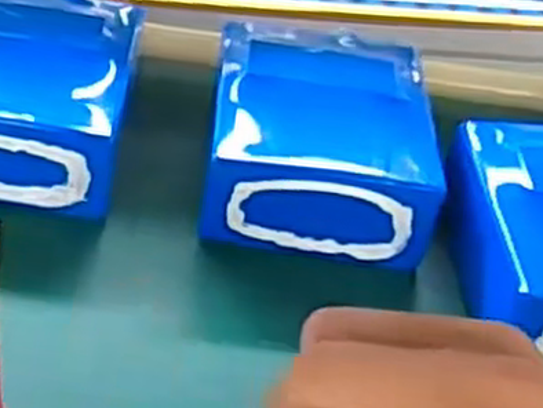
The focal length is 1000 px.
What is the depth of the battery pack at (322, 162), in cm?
66.7
